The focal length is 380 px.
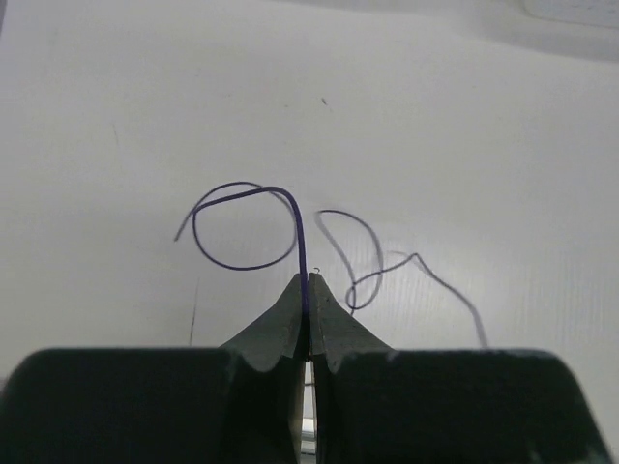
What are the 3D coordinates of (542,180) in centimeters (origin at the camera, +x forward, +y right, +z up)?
(32.5, 21.5, 5.3)

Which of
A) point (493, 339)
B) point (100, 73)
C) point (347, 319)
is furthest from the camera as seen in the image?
point (100, 73)

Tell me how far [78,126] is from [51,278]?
0.446 ft

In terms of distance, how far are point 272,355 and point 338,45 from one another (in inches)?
13.07

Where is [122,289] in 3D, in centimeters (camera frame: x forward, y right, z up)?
(32.3, -15.1, -4.2)

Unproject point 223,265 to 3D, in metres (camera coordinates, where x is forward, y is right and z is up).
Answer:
(0.324, -0.065, -0.022)

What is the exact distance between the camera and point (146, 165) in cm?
33.1

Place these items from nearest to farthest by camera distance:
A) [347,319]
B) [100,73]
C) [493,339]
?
[347,319], [493,339], [100,73]

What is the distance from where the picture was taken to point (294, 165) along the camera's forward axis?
1.080 ft

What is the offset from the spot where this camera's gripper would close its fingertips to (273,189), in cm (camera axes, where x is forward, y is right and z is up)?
(17.8, -2.2, 6.1)

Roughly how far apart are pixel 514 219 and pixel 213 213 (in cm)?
26.3

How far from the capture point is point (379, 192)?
0.33 m

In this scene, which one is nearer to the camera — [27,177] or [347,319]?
[347,319]

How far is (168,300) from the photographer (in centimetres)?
32.2

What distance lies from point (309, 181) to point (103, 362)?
0.995 ft

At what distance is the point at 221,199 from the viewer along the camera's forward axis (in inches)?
12.90

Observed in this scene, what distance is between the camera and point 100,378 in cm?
3.1

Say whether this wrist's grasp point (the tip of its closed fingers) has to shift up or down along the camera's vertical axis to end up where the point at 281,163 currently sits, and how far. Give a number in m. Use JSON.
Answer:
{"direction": "up", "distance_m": 0.084}

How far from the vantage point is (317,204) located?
326 millimetres

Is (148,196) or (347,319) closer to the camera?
(347,319)

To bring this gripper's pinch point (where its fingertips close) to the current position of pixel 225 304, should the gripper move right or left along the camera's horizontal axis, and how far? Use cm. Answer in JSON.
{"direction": "left", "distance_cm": 6.1}

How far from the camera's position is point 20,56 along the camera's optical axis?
0.34 metres

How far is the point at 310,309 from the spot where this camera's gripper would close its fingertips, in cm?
4.7

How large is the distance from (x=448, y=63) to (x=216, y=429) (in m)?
0.38

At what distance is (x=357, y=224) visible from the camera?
0.33 m

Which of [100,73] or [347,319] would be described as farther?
[100,73]
